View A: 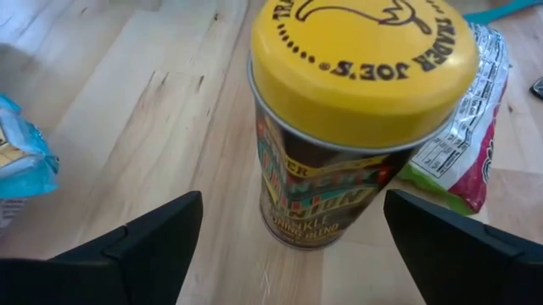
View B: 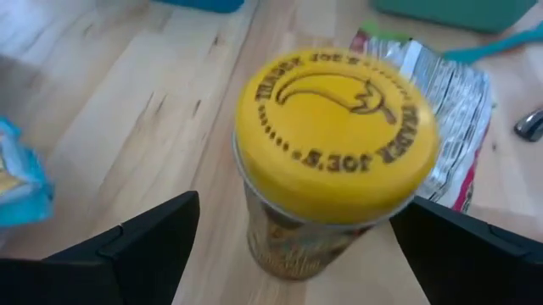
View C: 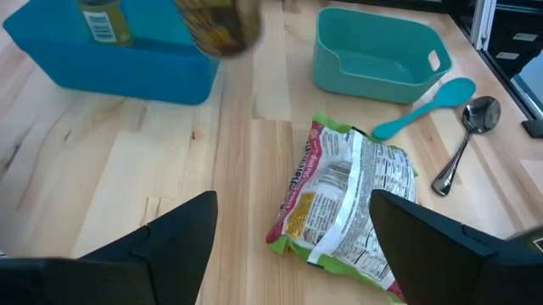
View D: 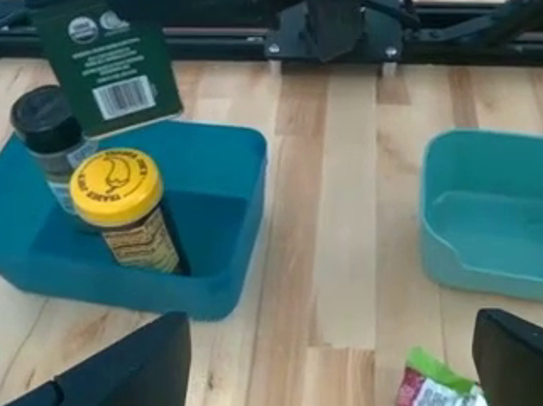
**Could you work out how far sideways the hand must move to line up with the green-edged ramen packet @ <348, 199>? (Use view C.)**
Right by 0.046m.

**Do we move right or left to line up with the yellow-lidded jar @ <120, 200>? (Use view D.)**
Left.

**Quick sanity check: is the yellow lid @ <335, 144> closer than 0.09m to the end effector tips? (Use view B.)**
Yes.

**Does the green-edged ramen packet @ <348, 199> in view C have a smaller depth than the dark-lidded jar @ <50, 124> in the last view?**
Yes.

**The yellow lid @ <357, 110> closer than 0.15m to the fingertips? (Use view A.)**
Yes.

